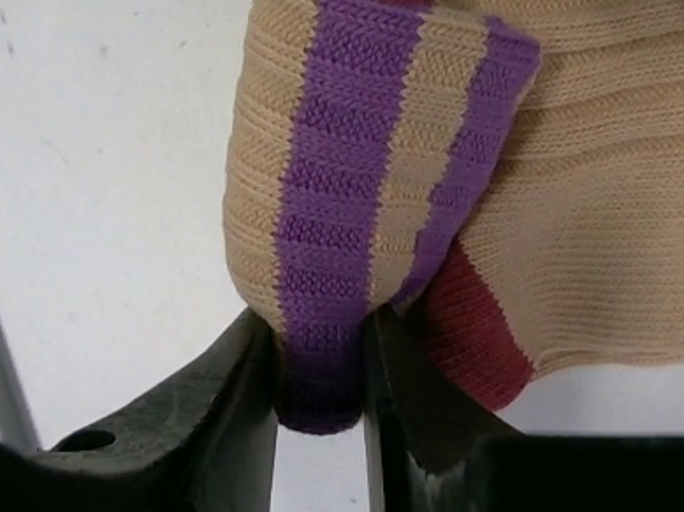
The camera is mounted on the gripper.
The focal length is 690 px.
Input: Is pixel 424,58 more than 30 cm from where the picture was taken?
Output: No.
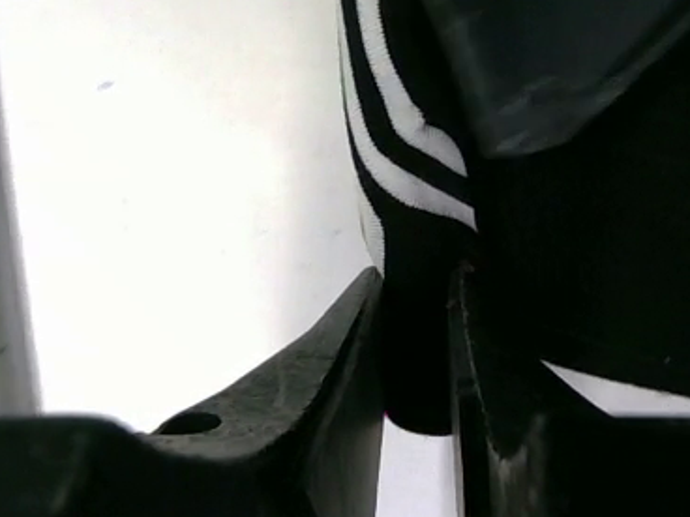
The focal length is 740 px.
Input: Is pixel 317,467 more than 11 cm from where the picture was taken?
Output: No.
